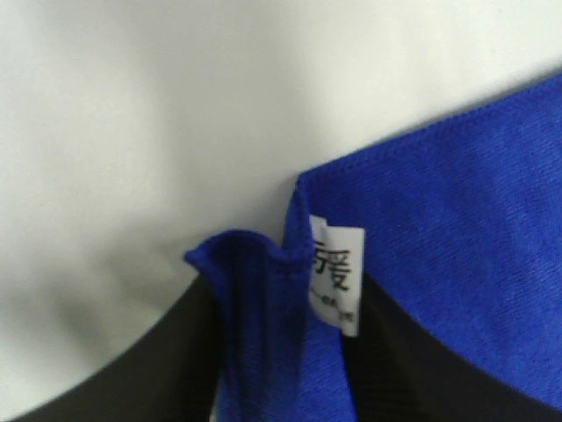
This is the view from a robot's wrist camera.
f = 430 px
* **object length the white tag at pixel (337, 276):** 2.4 centimeters.
* **the white tag at pixel (337, 276) grip opening:** 1.2 centimeters.
* **the white tag at pixel (337, 276) z distance from camera:** 10.0 centimeters.
